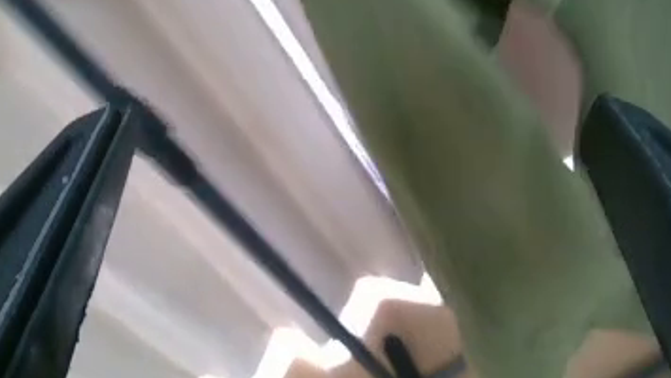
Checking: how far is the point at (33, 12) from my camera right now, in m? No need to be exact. 0.36
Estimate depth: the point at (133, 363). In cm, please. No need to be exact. 94
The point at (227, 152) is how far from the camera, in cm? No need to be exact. 75
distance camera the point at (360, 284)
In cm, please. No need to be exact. 105
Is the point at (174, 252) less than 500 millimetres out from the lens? No.
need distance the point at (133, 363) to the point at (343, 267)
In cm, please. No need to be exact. 35
